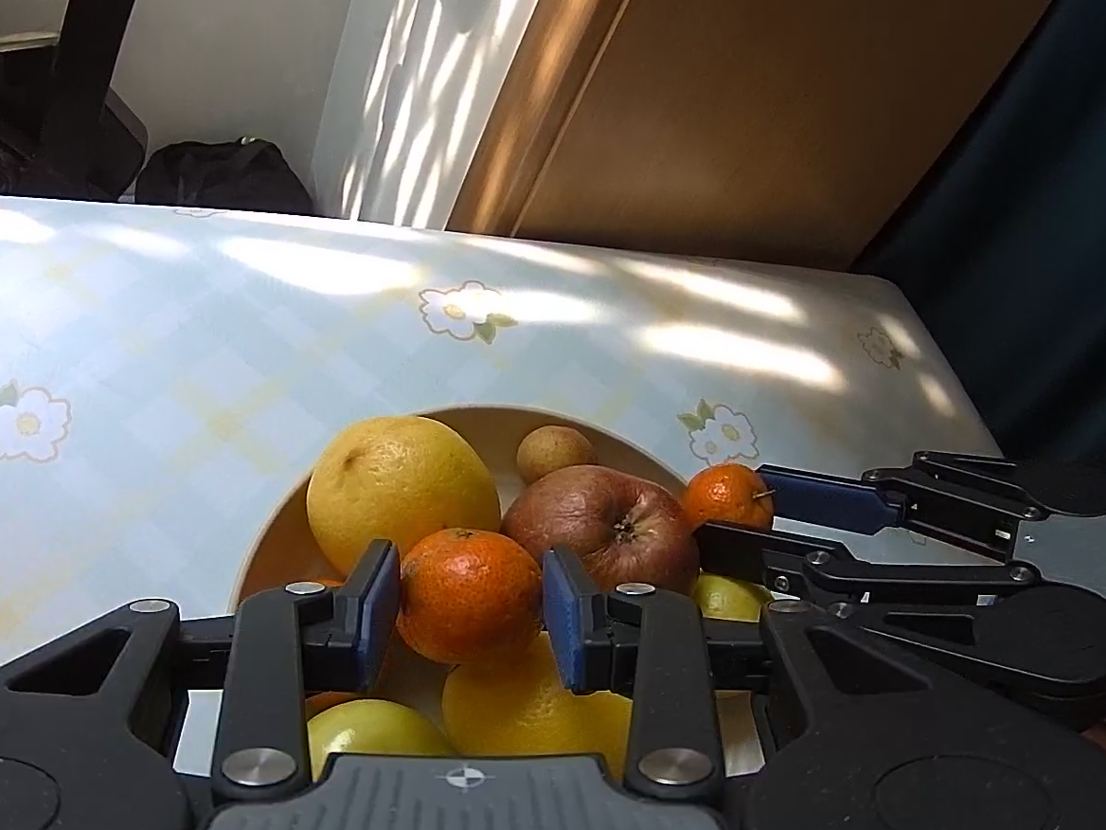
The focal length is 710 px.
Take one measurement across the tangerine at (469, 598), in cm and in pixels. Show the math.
True size ~ 3.0 cm
Edge pixels: (465, 663), (475, 530)
Apparent size = sqrt((475 - 465)**2 + (663 - 530)**2) = 133 px
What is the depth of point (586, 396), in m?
0.316
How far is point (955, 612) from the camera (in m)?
0.145
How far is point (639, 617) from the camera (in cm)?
10.4
